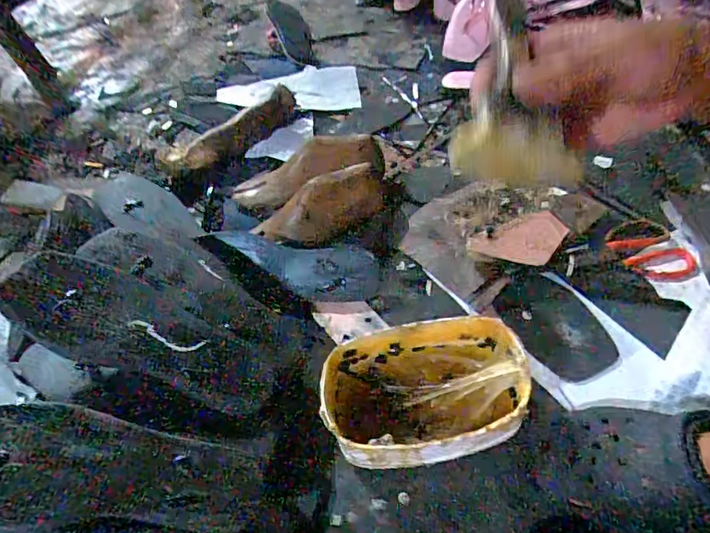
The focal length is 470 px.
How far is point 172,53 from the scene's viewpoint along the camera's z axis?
3.356 ft

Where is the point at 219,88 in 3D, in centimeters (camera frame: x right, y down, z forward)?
(-26.2, -34.6, 90.8)

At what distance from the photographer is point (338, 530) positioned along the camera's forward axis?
459 mm

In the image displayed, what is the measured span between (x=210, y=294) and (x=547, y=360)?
409mm

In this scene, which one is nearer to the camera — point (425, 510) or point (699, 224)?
point (425, 510)

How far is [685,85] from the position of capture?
546mm

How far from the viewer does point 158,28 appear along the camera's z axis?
3.698ft

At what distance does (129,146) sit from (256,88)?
0.862 feet

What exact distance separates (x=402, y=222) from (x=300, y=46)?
70.6 cm

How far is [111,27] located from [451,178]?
3.057 ft

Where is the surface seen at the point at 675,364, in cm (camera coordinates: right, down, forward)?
(35.5, 10.9, 51.7)

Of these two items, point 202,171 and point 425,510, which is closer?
point 425,510

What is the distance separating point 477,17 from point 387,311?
61.2 centimetres

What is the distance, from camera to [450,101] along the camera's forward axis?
858mm

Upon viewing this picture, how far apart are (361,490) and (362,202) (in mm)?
368

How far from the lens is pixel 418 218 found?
2.177 feet

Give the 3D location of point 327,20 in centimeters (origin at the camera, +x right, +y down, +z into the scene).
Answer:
(-7.5, -66.7, 127.0)

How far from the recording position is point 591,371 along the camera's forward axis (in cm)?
53.0

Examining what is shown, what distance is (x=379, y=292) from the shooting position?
2.019ft

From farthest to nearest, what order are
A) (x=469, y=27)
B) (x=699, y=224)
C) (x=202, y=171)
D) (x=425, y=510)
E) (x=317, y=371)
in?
1. (x=469, y=27)
2. (x=202, y=171)
3. (x=699, y=224)
4. (x=317, y=371)
5. (x=425, y=510)

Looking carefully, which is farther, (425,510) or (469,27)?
(469,27)

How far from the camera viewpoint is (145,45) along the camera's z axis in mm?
1035

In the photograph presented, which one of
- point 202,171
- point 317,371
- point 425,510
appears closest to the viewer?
point 425,510
